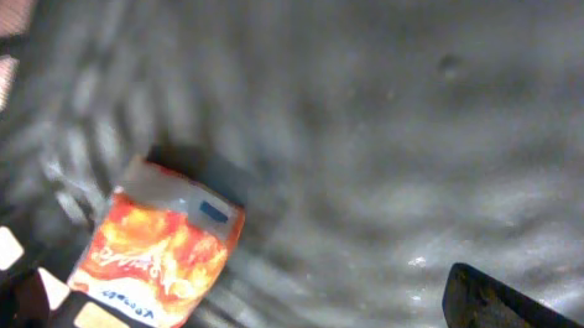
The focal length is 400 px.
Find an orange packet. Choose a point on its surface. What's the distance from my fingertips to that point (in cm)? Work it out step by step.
Where the fingertips would meet: at (244, 289), depth ≈ 9.5 cm
Orange packet: at (166, 237), depth ≈ 15.4 cm
Ahead = object depth − fingertip depth = 15.4 − 9.5 = 5.9 cm
Right of the fingertips ≈ -3.1 cm
Down from the fingertips ≈ 0.1 cm
Distance = √(ahead² + right² + down²) = √(5.9² + (-3.1)² + 0.1²) = 6.7 cm
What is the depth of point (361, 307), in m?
0.17
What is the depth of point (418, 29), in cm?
11.6
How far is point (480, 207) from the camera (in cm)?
13.5
